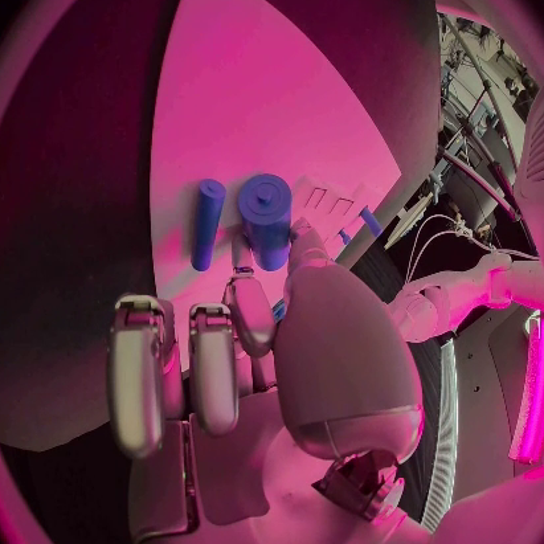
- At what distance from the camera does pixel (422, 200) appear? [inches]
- 46.0 in.
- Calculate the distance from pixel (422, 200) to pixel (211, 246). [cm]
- 178.3 cm.
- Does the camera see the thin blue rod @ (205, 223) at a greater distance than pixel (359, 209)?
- Nope.
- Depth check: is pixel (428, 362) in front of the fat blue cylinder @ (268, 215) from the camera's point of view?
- Nope.
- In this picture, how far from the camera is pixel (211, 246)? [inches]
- 4.1 in.
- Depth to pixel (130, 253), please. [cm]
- 9.0 cm.
